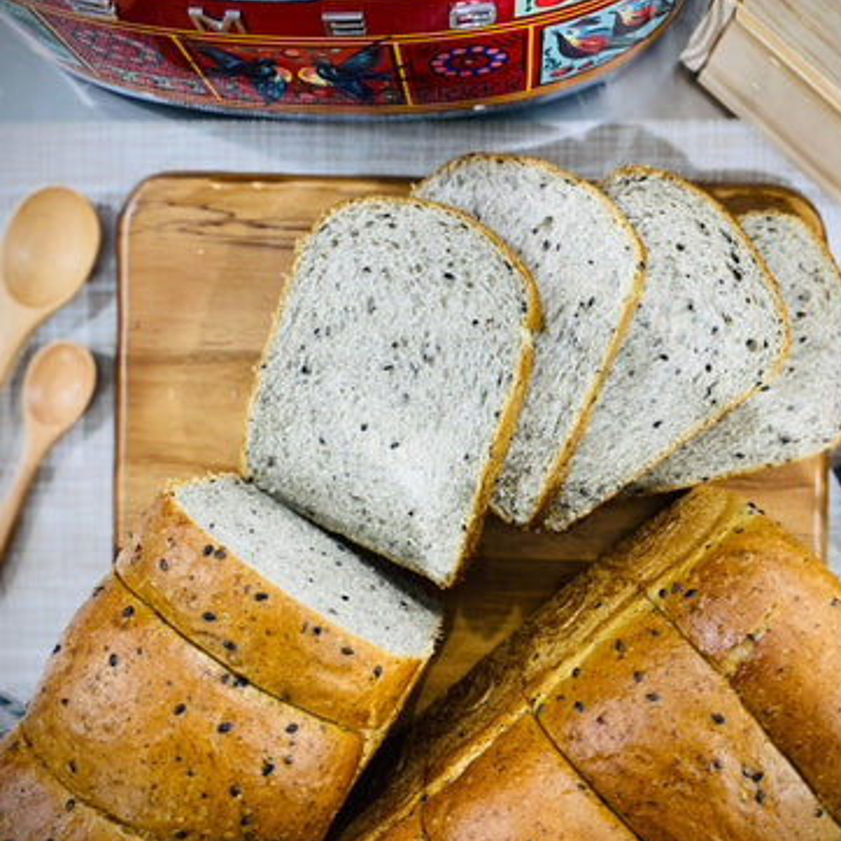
Operator: Which one is farther, camera-wise: the wooden cutting board or pixel (606, 721)?
Robot: wooden cutting board
Operator: Camera-to-bread slice near (394, 378) range? [cm] Just the number.
Robot: 45.5
Operator: What distance is pixel (651, 199) from the camera at? [cm] Just the number.
Robot: 46.3
